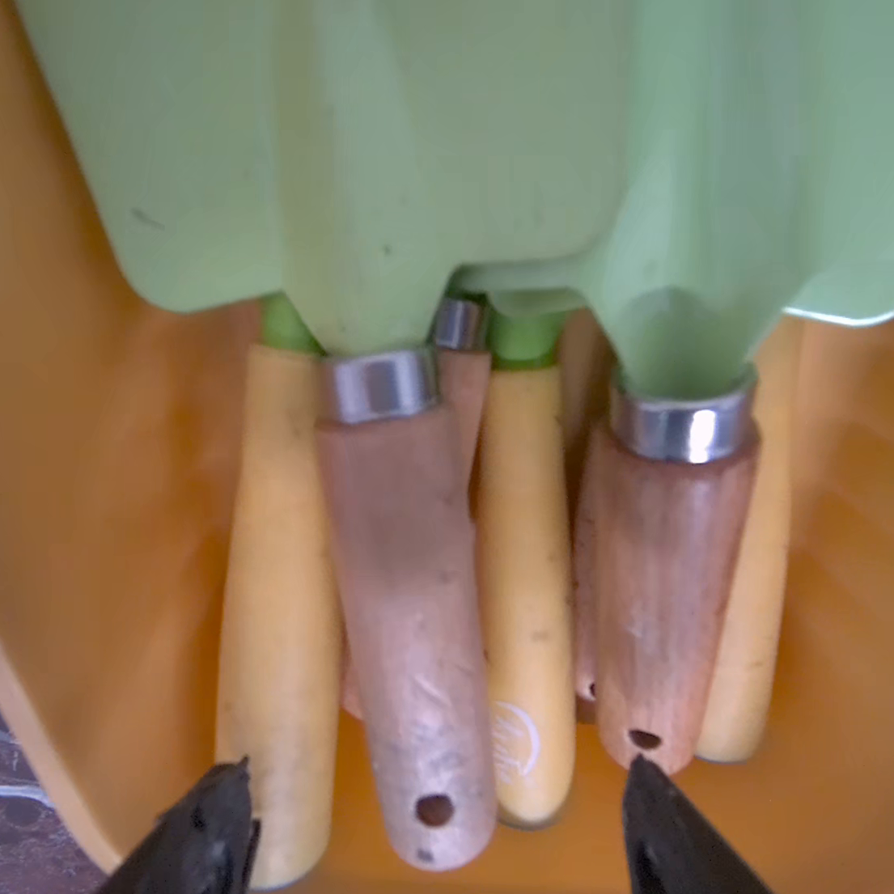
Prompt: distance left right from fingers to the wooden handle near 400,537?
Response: left by 0.005 m

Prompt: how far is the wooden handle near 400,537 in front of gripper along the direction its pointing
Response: 0.006 m

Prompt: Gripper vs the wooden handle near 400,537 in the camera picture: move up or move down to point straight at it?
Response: up

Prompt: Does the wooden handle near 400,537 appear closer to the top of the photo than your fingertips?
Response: yes

